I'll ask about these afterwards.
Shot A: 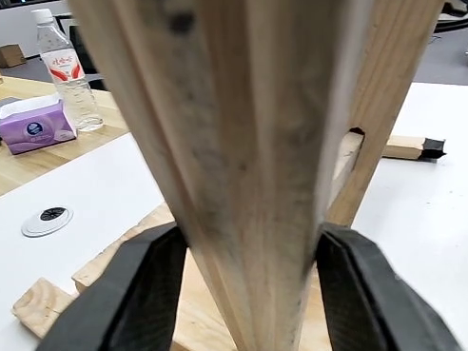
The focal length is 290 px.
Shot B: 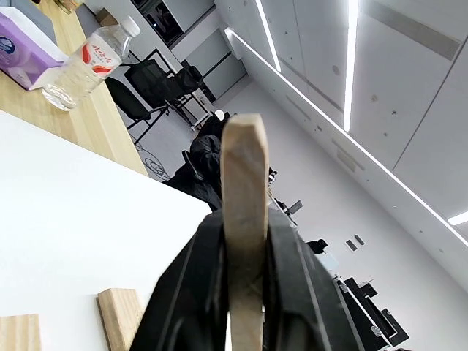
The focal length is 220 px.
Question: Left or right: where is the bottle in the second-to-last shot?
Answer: Left

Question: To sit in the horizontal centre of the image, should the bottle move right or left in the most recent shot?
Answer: Right

